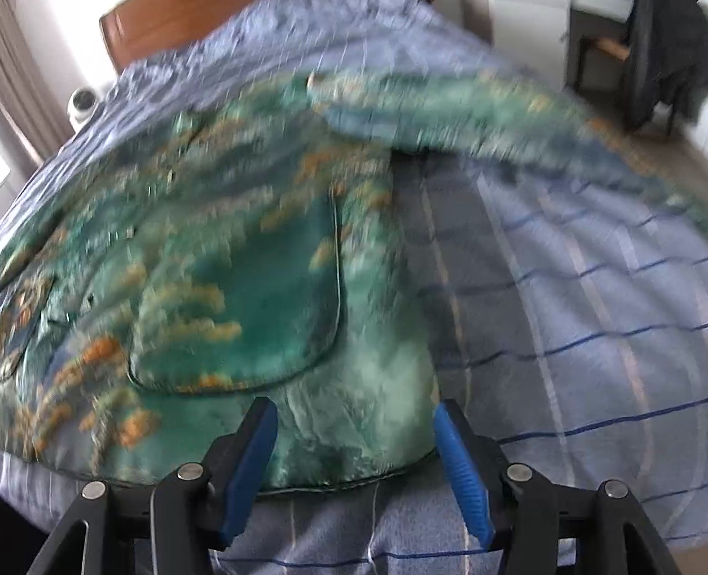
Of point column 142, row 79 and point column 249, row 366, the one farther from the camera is point column 142, row 79.
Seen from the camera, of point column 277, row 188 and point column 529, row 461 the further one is point column 277, row 188.
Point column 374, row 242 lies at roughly 0.208 m from the camera.
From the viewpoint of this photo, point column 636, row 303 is 0.164 m away.
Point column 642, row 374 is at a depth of 0.135 m.
